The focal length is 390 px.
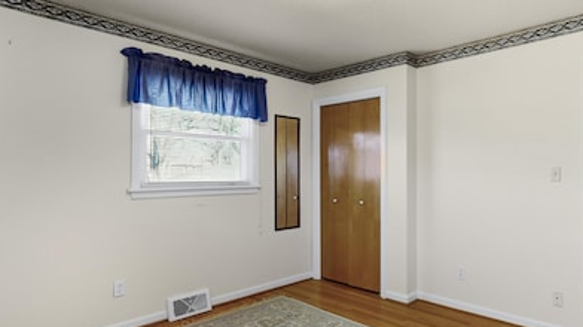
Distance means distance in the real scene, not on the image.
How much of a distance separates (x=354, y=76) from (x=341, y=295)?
2264 mm

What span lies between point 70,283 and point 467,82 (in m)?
3.47

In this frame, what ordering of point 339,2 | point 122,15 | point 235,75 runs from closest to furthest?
point 339,2
point 122,15
point 235,75

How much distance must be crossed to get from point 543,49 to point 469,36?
0.60 m

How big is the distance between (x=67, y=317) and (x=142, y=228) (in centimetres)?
75

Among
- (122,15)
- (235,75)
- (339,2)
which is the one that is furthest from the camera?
(235,75)

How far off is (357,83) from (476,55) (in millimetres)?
1257

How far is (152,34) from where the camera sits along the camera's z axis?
346 centimetres

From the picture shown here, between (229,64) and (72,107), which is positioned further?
(229,64)

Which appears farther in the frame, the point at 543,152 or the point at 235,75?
the point at 235,75

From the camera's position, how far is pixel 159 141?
11.7ft

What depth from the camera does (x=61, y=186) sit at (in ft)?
10.1

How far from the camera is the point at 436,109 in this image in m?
3.56

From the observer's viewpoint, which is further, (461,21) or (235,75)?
(235,75)

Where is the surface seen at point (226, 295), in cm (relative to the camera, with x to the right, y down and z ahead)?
(-57, 124, 385)

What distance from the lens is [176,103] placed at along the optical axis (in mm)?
3506

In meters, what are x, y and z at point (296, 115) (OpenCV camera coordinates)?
(0.09, -0.54, 4.47)

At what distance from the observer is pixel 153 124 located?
3.52 m

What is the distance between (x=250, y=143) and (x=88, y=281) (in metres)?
1.77

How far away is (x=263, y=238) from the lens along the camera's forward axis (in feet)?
13.6

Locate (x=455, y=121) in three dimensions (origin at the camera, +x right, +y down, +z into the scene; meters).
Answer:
(1.51, -0.39, 3.39)

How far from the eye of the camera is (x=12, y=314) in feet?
9.44

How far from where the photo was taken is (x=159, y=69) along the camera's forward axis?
3.43 m
